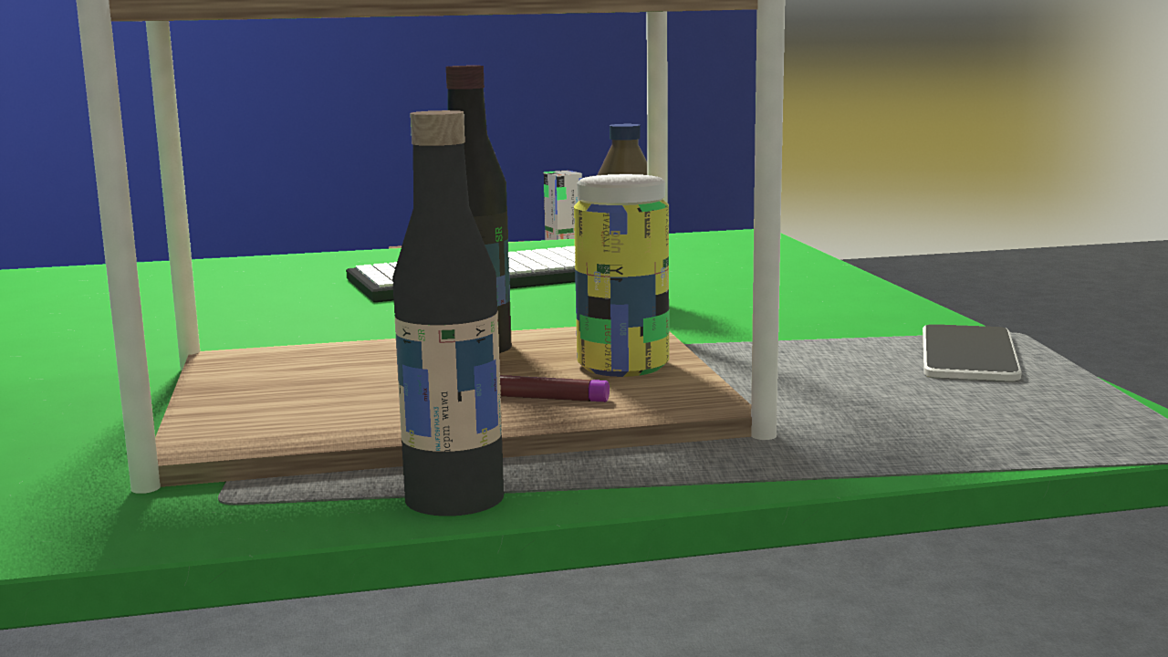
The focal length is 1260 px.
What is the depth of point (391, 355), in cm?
103.7
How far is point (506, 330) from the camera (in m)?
1.042
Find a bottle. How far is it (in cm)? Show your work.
Position in the image: (446, 335)
Edges: (437, 110), (454, 515)
Size in pixels = √((454 − 437)² + (515 − 110)²) = 405 px
Actual size ≈ 23.3 cm
Depth = focal length × actual size / size in pixels = 1260 × 23.3 / 405 = 72.5 cm
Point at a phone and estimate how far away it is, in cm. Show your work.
Position in the image: (970, 353)
Edges: (923, 351), (1016, 354)
Size in pixels = √((1016 − 923)² + (354 − 351)²) = 93 px
Actual size ≈ 7.3 cm
Depth = focal length × actual size / size in pixels = 1260 × 7.3 / 93 = 98.9 cm
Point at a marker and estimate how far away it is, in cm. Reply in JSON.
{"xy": [554, 388], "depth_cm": 90.1}
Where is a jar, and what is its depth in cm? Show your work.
Position in the image: (621, 275)
Edges: (621, 174), (621, 376)
Size in pixels = 376 − 174 = 202 px
Actual size ≈ 15.2 cm
Depth = focal length × actual size / size in pixels = 1260 × 15.2 / 202 = 94.8 cm
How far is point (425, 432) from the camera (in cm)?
72.7
